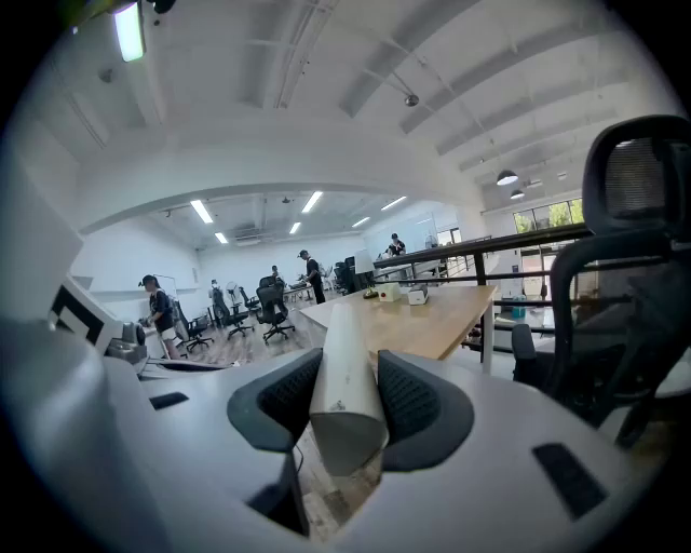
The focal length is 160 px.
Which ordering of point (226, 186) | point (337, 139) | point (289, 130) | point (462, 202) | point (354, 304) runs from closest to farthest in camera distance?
point (354, 304) < point (226, 186) < point (289, 130) < point (337, 139) < point (462, 202)

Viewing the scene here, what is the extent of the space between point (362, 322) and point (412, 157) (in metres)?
3.796

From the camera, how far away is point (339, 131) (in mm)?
2152

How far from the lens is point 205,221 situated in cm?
322.4

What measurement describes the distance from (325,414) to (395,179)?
10.614ft

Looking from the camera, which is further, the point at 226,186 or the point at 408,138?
the point at 408,138

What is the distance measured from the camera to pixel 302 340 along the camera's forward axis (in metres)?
2.556

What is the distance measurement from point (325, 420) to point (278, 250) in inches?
246.57

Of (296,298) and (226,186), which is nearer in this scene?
(226,186)

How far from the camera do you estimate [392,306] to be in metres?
0.926

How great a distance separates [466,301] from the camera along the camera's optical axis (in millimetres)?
673

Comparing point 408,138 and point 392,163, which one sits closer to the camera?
point 392,163

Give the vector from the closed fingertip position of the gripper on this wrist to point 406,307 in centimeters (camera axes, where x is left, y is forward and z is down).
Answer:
(-31.8, 73.2, 12.5)

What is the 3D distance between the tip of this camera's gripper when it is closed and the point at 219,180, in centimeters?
214.3

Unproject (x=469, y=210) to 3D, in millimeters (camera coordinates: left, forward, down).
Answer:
(-3733, 4193, -1983)

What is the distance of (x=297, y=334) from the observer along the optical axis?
2892mm

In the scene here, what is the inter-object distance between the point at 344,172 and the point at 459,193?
3.745 meters

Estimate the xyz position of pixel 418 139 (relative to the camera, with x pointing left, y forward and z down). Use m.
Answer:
(-1.632, 3.007, -3.141)

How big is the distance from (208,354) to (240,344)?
2.261ft

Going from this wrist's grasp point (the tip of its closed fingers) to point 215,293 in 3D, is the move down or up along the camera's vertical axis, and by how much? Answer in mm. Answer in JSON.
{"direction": "down", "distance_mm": 433}

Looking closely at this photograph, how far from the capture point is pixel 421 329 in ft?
1.817

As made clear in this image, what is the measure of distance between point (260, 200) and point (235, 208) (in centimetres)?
88.6

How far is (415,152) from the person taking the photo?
119.84 inches

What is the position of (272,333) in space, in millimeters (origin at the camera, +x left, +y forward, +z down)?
(1455, 2863, 1135)

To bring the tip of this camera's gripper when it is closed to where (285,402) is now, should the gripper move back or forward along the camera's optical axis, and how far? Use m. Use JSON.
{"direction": "back", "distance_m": 0.044}

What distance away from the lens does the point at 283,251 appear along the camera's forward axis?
574.1 centimetres

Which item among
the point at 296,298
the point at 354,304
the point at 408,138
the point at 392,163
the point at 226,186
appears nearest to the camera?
the point at 354,304
